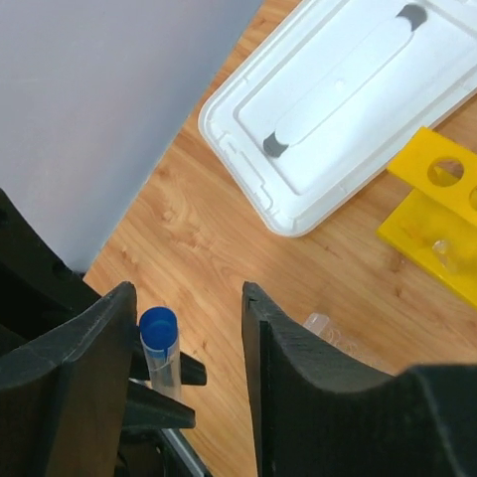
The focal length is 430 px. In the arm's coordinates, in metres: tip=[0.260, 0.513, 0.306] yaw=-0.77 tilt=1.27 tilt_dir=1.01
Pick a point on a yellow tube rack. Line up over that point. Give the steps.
Yellow tube rack: at (468, 236)
Spot straight below the gripper: (381, 348)
Error right in the image ≈ 0.081 m
Error up in the image ≈ 0.081 m
Image right, in the arm's axes = (cos(yaw), sin(yaw)) = (cos(-0.77), sin(-0.77)) = (0.718, -0.696)
Image up, in the arm's axes = (-sin(yaw), cos(yaw)) = (0.696, 0.718)
Move = error right · image right + error up · image up = 0.081 · (0.718, -0.696) + 0.081 · (0.696, 0.718) = (0.115, 0.002) m
Goal = tip + move = (0.260, 0.513) + (0.115, 0.002) = (0.375, 0.515) m
Distance to move = √(0.115² + 0.002²) = 0.115 m
Lined up to begin with (within 0.02 m)? 0.115 ≥ 0.02, so no
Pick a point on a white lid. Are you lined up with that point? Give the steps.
White lid: at (366, 67)
Spot straight below the gripper: (381, 348)
Error right in the image ≈ 0.025 m (measured parallel to the ground, though from here the point appears left of the landing spot)
Error up in the image ≈ 0.274 m
Image right, in the arm's axes = (cos(yaw), sin(yaw)) = (cos(-0.77), sin(-0.77)) = (0.718, -0.696)
Image up, in the arm's axes = (-sin(yaw), cos(yaw)) = (0.696, 0.718)
Move = error right · image right + error up · image up = 0.025 · (0.718, -0.696) + 0.274 · (0.696, 0.718) = (0.209, 0.179) m
Goal = tip + move = (0.260, 0.513) + (0.209, 0.179) = (0.469, 0.692) m
Distance to move = √(0.209² + 0.179²) = 0.275 m
Lined up (within 0.02 m)? 0.275 ≥ 0.02, so no
